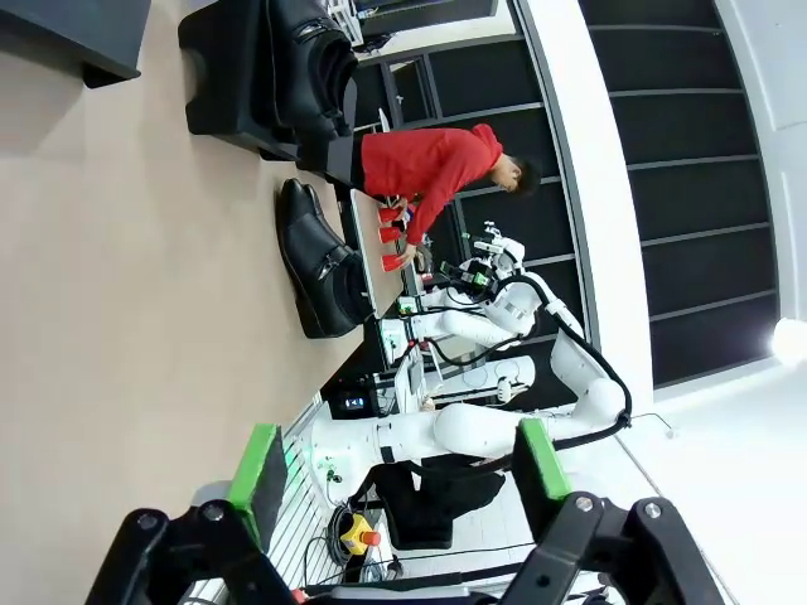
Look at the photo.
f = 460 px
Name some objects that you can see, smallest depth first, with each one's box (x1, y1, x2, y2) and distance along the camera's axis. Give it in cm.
- black leather shoe: [266, 0, 347, 140]; 46.5 cm
- black leather shoe: [275, 179, 372, 339]; 71.4 cm
- black cloth: [358, 455, 506, 550]; 238.9 cm
- red cup: [378, 227, 402, 243]; 256.3 cm
- red cup: [378, 208, 400, 223]; 263.2 cm

